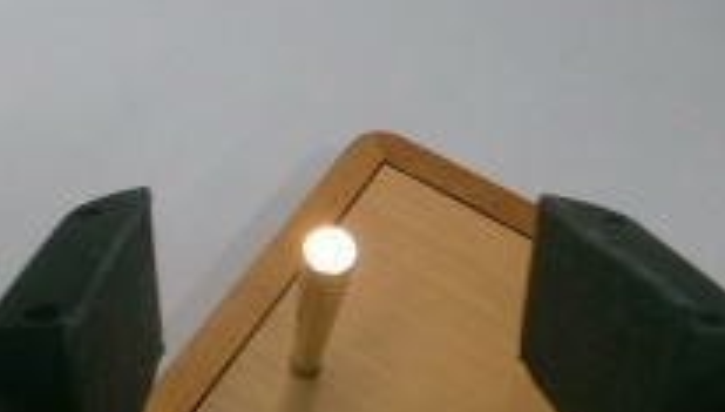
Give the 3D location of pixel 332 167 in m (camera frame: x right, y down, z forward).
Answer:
(-0.008, -0.009, 0.188)

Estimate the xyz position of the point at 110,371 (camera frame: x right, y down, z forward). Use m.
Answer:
(-0.029, 0.019, 0.085)

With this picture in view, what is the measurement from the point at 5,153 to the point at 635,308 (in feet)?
0.505

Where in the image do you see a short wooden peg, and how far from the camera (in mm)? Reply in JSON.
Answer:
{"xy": [322, 301], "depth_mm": 131}

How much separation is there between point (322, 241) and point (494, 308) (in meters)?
0.063

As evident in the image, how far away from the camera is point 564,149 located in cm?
21.5

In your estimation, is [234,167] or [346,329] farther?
[234,167]

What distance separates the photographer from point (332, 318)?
0.138 m

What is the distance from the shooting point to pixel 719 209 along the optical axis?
21.1 centimetres

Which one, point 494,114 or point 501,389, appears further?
point 494,114

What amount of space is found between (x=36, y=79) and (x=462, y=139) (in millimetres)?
115

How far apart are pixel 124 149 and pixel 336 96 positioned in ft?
0.195

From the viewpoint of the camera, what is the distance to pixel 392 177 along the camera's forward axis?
192mm

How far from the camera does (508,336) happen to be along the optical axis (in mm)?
173

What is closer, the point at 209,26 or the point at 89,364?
the point at 89,364

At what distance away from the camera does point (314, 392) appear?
0.158 m

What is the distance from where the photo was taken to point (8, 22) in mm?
211

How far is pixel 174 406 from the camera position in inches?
5.87
